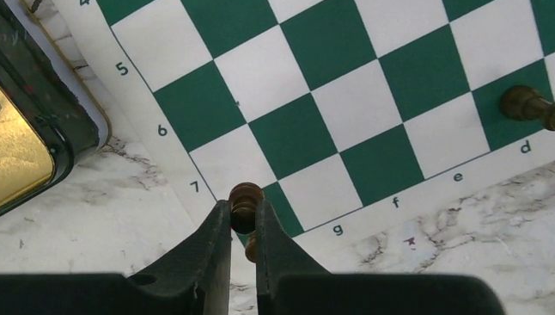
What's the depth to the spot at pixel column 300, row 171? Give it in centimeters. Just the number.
20.9
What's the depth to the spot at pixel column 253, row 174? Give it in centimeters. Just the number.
20.9
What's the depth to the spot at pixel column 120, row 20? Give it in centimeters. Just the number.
18.0
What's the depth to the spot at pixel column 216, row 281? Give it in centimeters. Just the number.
8.0
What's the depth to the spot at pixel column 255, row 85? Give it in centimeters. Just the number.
19.2
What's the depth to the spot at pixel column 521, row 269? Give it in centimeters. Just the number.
23.4
